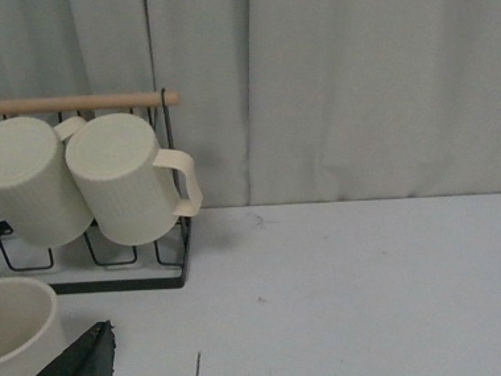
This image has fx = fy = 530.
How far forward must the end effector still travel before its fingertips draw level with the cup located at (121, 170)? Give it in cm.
Approx. 30 cm
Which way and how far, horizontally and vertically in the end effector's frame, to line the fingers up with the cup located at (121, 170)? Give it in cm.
Left 12 cm, down 11 cm
